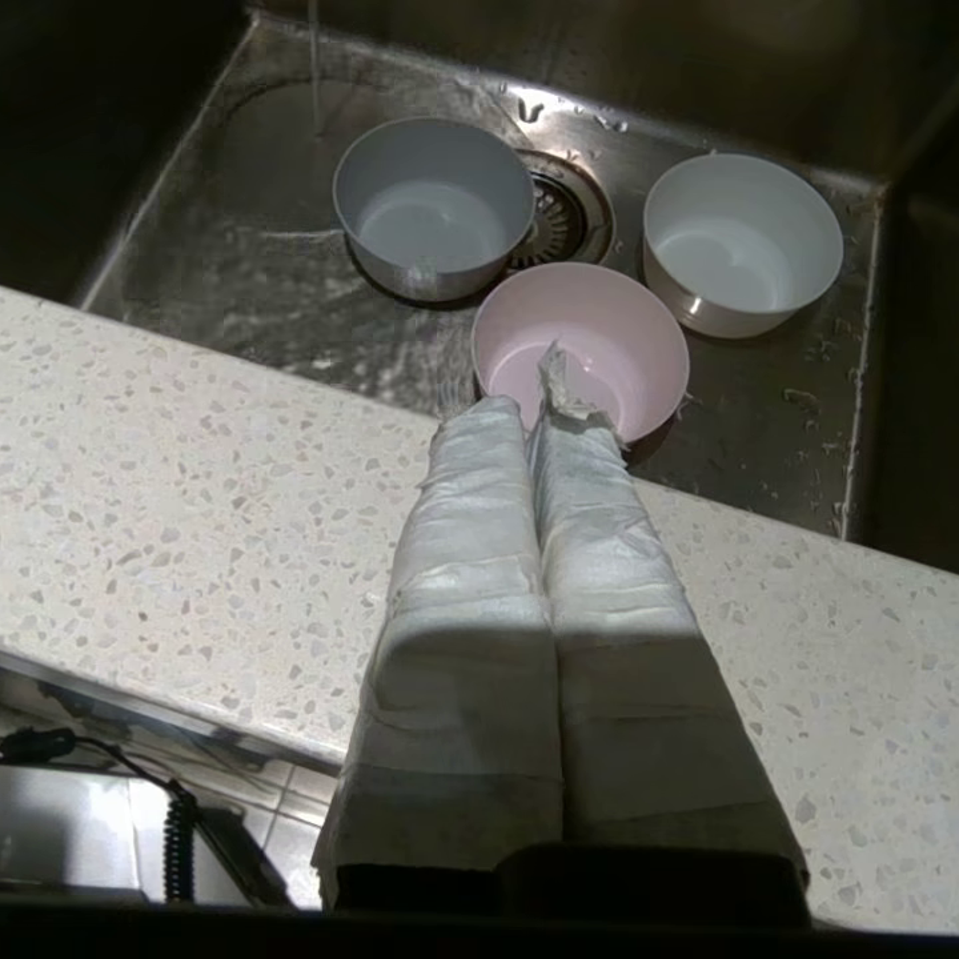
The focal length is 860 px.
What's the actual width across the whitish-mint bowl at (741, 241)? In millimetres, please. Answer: 122 millimetres
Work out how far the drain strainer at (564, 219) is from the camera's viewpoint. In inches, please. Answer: 22.9 inches
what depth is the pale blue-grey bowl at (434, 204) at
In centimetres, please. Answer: 57.0 centimetres
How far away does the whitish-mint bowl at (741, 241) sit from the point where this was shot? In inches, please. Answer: 22.4 inches
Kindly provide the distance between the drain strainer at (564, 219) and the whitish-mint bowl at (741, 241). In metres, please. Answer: 0.118 metres
